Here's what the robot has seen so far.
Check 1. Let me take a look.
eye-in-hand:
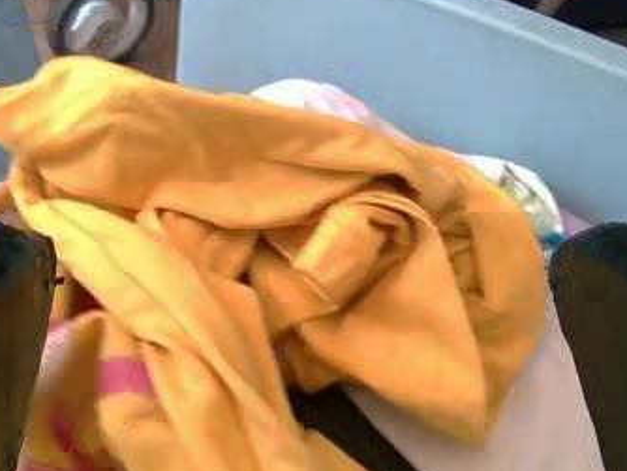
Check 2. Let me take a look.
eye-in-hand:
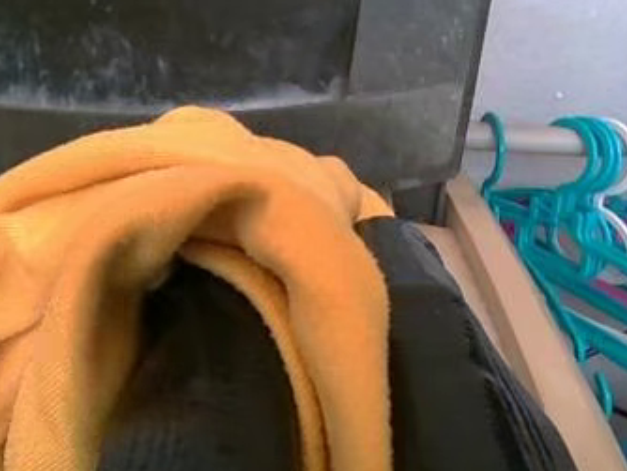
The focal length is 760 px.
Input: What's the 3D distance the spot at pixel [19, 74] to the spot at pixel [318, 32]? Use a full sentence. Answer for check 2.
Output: The distance from the spot at pixel [19, 74] to the spot at pixel [318, 32] is 0.143 m.
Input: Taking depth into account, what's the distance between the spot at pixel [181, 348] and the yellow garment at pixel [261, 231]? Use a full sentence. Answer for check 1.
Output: The Euclidean distance from the spot at pixel [181, 348] to the yellow garment at pixel [261, 231] measures 0.050 m.
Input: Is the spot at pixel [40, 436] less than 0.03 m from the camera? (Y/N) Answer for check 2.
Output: N
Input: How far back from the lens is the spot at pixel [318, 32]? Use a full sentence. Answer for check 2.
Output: The spot at pixel [318, 32] sits 0.349 m from the camera.
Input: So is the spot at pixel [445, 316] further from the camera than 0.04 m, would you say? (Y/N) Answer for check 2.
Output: Y
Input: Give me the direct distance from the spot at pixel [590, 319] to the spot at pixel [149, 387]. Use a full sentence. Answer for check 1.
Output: From the spot at pixel [590, 319] to the spot at pixel [149, 387] it is 0.120 m.
